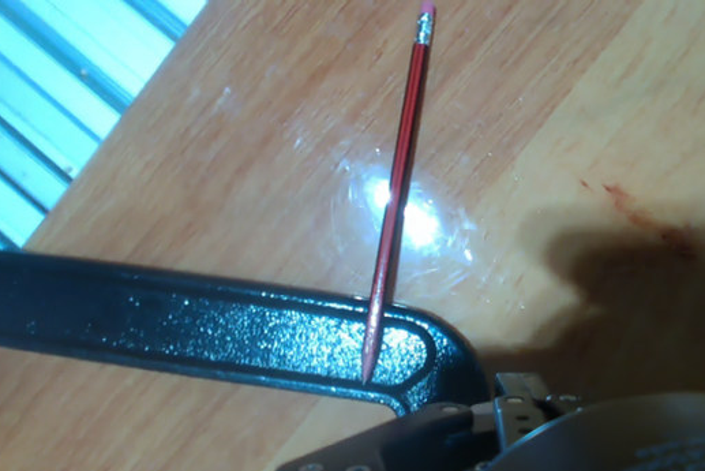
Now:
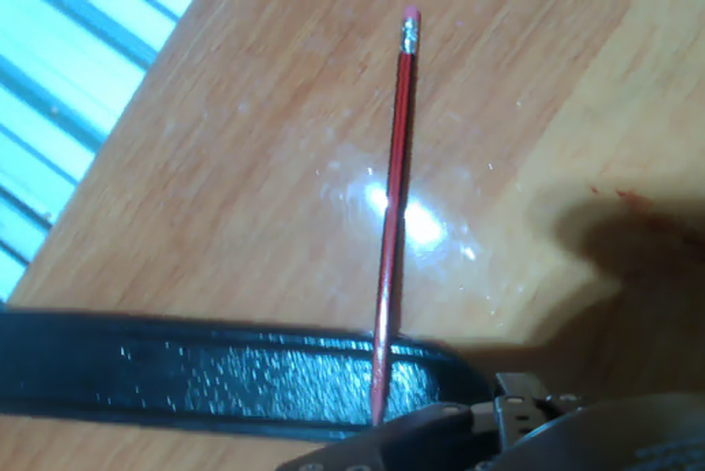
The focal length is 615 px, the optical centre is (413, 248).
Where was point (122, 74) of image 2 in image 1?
[151, 43]
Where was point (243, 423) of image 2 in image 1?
[240, 373]
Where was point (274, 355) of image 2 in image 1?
[275, 312]
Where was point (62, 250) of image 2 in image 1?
[81, 201]
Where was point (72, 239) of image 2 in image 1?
[92, 192]
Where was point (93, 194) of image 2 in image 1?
[115, 152]
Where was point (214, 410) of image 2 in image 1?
[214, 358]
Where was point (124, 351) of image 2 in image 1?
[133, 298]
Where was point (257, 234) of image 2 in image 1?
[267, 200]
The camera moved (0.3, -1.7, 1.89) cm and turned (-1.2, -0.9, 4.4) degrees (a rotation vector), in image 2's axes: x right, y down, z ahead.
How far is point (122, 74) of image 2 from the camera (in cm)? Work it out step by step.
Same point in image 1: (151, 43)
Lens distortion: small
With the camera's turn undone = (151, 43) rotated by (1.2, 0.9, -4.4) degrees = (145, 50)
Shift in y = 50 - 74 = -24 px
Pixels from centre = 50 - 248 = -198 px
Depth = (focal length * move down - pixels from centre * move ahead) / shift = (615 * (-1.7) - (-198) * 1.89) / (-24) = (-1045.5 - (-374.22)) / (-24) = -671.28 / (-24) = 28.0 cm
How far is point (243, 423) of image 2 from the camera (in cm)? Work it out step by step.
Same point in image 1: (240, 373)
Lens distortion: small
With the camera's turn undone = (240, 373) rotated by (1.2, 0.9, -4.4) degrees = (261, 372)
Shift in y = 372 - 423 = -51 px
Pixels from centre = 372 - 248 = 124 px
Depth = (focal length * move down - pixels from centre * move ahead) / shift = (615 * (-1.7) - 124 * 1.89) / (-51) = (-1045.5 - 234.36) / (-51) = -1279.86 / (-51) = 25.1 cm
